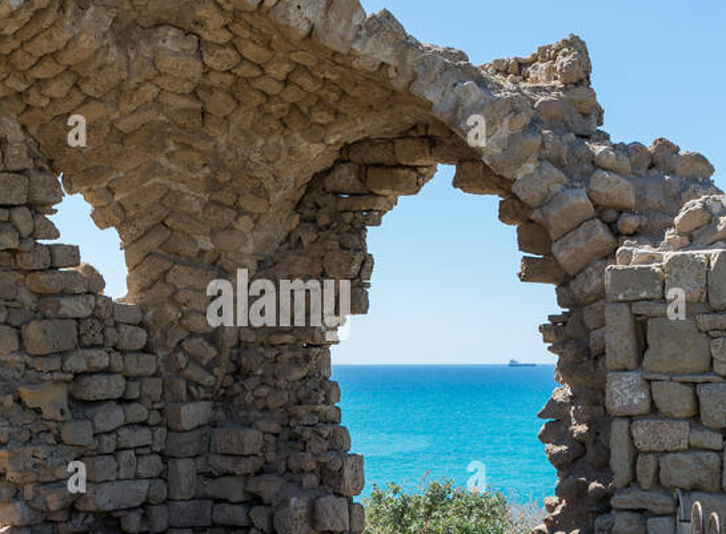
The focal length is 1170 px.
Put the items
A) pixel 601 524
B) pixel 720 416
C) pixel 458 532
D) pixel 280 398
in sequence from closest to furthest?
pixel 720 416 → pixel 601 524 → pixel 280 398 → pixel 458 532

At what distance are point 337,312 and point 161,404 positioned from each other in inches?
68.6

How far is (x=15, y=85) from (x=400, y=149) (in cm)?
322

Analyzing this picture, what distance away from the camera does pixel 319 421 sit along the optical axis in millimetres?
9930

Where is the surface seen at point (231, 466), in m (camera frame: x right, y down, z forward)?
(-1.10, 1.67, 9.63)

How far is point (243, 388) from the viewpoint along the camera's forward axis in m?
9.86

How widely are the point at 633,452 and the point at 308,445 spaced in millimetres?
3442

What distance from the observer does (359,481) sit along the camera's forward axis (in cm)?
980

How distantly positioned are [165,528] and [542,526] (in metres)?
3.08

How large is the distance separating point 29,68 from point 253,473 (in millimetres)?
3704

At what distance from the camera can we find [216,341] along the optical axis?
32.2 feet

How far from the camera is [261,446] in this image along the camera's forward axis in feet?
31.8

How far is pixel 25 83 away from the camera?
27.6 ft

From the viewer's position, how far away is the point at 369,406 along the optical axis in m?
79.4

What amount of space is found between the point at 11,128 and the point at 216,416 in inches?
115

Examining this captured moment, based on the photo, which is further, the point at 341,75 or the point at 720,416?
the point at 341,75

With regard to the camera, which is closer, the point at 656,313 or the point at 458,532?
the point at 656,313

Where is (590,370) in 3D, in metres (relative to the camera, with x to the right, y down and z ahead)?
(1.70, 0.79, 8.89)

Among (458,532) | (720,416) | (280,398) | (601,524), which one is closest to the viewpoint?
(720,416)

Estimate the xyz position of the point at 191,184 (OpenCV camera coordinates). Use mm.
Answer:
(-1391, -663, 9453)

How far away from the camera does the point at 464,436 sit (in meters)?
59.2

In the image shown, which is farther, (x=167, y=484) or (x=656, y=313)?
(x=167, y=484)

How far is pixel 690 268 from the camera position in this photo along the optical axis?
270 inches
